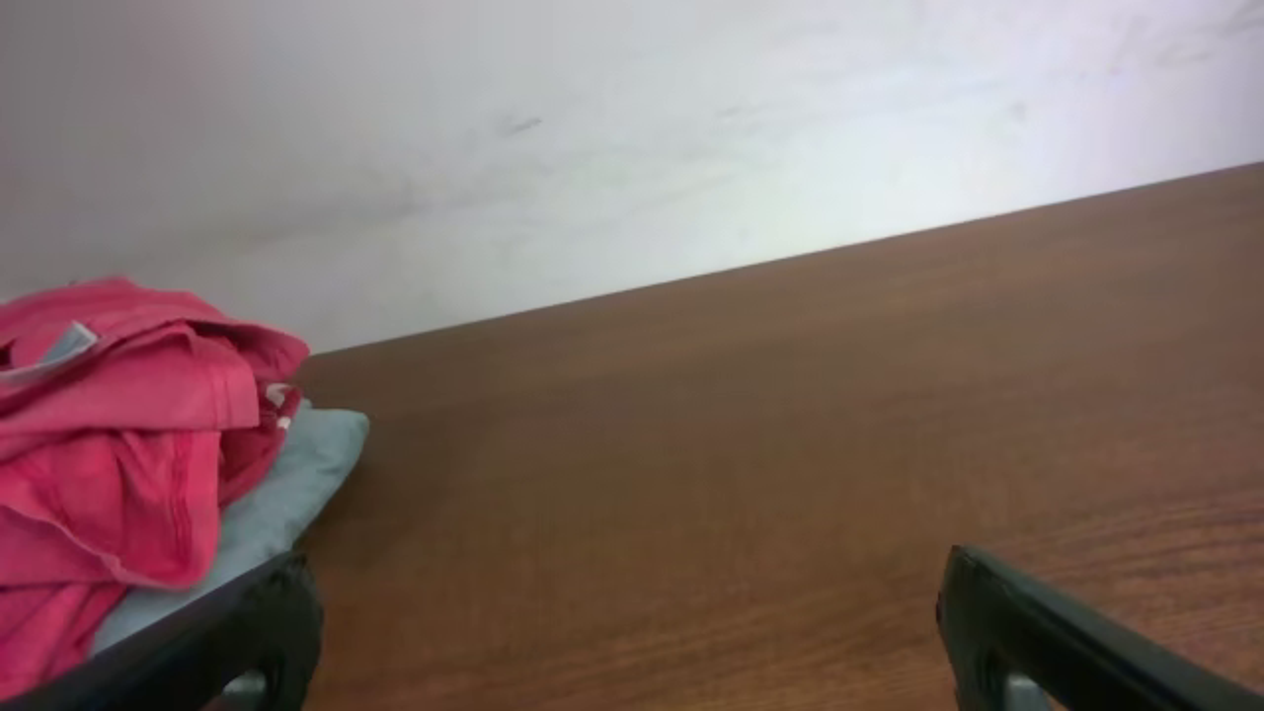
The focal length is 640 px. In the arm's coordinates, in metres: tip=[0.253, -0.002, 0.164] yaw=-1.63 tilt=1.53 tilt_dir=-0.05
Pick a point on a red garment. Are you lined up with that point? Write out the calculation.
Red garment: pixel (109, 435)
Going straight down, the gripper lands: below the picture
Gap right in the picture: about -0.249 m
Gap up in the picture: about 0.166 m
Picture right, in the arm's axes = (cos(yaw), sin(yaw)) = (cos(-1.63), sin(-1.63)) = (-0.059, -0.998)
Picture up, in the arm's axes = (-sin(yaw), cos(yaw)) = (0.998, -0.059)
Move = gap right * picture right + gap up * picture up = -0.249 * (-0.059, -0.998) + 0.166 * (0.998, -0.059) = (0.180, 0.239) m
Goal = tip + move = (0.253, -0.002) + (0.180, 0.239) = (0.433, 0.237) m
Length of the move = sqrt(0.180^2 + 0.239^2) = 0.299 m
Lined up (within 0.02 m)? 0.299 >= 0.02, so no
